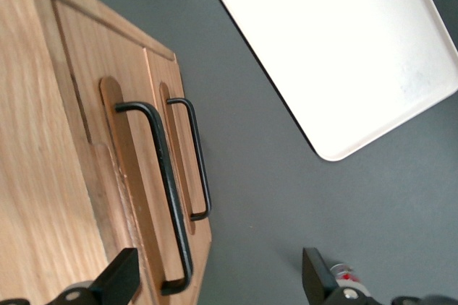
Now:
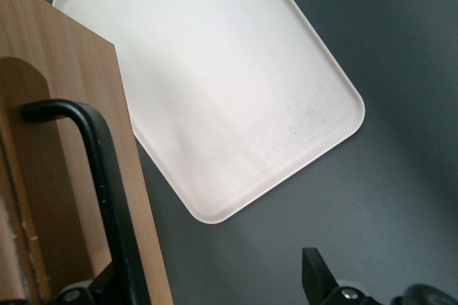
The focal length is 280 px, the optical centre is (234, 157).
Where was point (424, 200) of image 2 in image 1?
out of view
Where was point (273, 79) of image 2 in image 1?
[394, 47]
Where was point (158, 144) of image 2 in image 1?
[294, 96]
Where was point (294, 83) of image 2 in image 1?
[410, 51]
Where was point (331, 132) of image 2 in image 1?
[433, 91]
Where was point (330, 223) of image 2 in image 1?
[422, 162]
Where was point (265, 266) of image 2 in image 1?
[368, 195]
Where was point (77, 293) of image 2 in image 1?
on the gripper
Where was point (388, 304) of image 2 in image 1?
on the gripper
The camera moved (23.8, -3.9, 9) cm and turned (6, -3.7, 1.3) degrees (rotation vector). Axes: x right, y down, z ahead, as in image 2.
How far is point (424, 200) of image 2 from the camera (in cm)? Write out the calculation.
Same point in image 1: out of view, so can't triangulate
Depth ≈ 36.3 cm
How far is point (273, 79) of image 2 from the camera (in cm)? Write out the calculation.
Same point in image 1: (394, 47)
Lens distortion: small
Corrected for the turn = (394, 47) rotated by (-6, 3.7, -1.3) degrees = (410, 72)
Disparity in x = 410 − 273 = 137 px
Pixels from centre = 410 − 234 = 176 px
Depth = (focal length × move right − pixels from centre × move ahead) / disparity = (280 × 23.8 − 176 × 9) / 137 = (6664 − 1584) / 137 = 5080 / 137 = 37.1 cm
